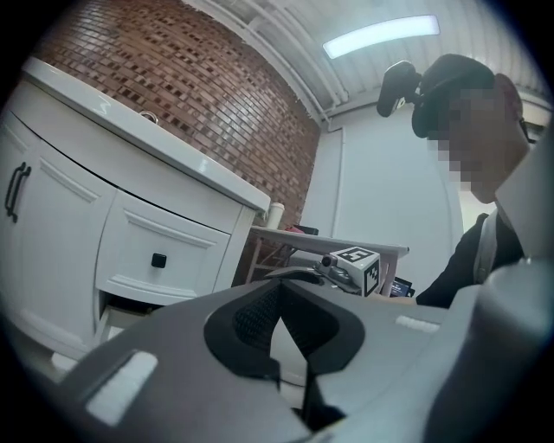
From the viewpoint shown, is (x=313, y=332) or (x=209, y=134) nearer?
(x=313, y=332)

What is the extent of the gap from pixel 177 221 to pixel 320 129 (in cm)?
231.0

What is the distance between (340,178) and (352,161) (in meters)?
0.28

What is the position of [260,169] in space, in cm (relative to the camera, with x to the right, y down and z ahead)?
(-14.4, -42.4, 103.6)

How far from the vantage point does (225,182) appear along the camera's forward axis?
297 millimetres

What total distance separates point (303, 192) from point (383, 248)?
1168 millimetres

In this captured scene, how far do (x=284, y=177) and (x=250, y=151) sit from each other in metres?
0.43

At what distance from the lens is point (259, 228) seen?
2.502 ft

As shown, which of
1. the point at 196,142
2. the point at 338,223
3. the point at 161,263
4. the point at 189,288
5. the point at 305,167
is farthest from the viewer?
the point at 305,167

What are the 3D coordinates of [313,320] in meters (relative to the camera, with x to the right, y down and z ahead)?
(0.022, 0.063, 0.068)

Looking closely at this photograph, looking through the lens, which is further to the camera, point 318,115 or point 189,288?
point 318,115

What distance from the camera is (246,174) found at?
937mm

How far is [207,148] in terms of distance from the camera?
2.306 ft

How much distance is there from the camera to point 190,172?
25.1cm

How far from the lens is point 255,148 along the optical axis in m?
0.98

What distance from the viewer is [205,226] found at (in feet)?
0.99

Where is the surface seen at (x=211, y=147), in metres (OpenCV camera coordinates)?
(-0.427, -0.467, 0.722)

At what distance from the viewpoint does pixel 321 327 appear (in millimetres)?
62

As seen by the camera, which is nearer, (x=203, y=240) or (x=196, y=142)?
(x=203, y=240)

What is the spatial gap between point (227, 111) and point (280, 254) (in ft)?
4.03

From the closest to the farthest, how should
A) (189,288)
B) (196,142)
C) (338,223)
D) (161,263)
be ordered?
(161,263), (189,288), (196,142), (338,223)

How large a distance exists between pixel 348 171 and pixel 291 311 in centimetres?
154.8

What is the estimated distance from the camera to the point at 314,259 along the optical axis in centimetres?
108.5
